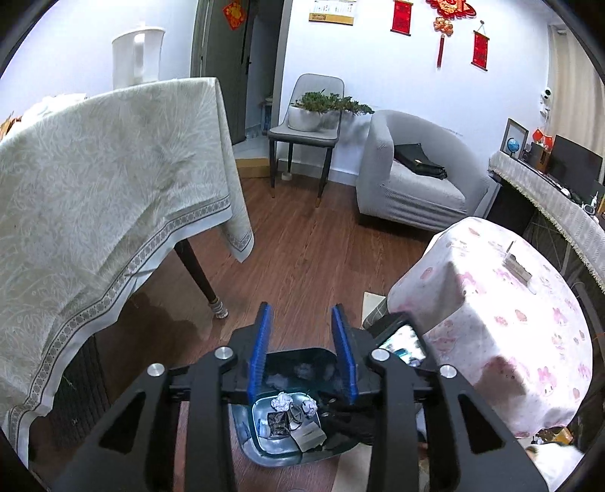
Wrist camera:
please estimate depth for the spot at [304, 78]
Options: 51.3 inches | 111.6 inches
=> 51.3 inches
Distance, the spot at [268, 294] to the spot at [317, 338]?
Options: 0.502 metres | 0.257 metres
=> 0.257 metres
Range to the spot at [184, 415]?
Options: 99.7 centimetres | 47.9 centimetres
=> 47.9 centimetres
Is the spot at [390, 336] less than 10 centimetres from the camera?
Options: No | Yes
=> No
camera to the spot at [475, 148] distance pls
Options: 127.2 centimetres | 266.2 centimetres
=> 127.2 centimetres
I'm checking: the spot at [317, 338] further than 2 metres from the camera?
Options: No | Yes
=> No
